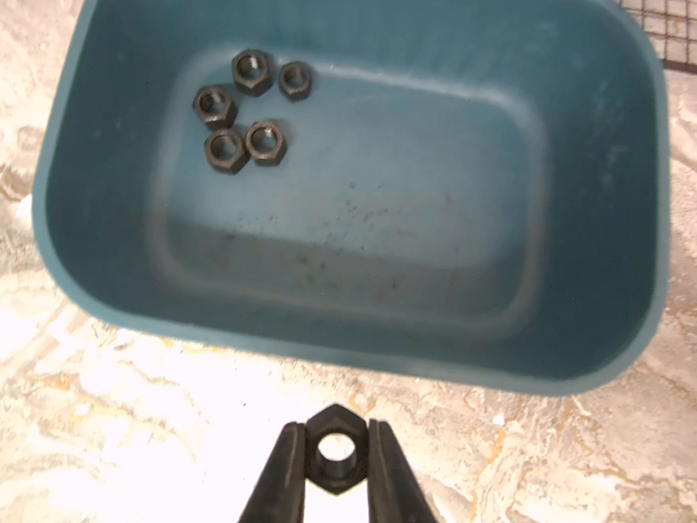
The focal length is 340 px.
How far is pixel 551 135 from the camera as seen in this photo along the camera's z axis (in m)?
0.20

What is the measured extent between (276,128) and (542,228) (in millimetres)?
164

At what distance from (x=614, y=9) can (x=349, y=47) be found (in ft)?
0.42

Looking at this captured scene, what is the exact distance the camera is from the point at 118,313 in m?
0.12

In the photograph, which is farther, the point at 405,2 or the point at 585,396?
the point at 585,396

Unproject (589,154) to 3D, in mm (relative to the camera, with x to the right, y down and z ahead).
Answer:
(127, -53, 179)

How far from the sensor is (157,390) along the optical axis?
181mm

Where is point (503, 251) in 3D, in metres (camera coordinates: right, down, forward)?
(0.090, -0.006, 0.198)

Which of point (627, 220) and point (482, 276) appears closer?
point (627, 220)

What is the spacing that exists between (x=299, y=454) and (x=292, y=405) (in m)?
0.11

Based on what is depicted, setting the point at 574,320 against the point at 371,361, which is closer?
the point at 371,361

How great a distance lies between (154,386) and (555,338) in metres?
0.21

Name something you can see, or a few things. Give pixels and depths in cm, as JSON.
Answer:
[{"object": "single nut", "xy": [336, 472], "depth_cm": 9.6}, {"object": "desktop", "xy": [86, 420], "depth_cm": 17.7}, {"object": "storage box", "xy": [398, 212], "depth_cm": 19.7}]

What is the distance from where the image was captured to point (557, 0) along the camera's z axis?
0.15 m

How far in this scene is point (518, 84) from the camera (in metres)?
0.19

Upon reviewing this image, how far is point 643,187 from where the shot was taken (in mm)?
149

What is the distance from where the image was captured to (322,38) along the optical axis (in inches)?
7.51

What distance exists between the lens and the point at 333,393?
7.33 inches
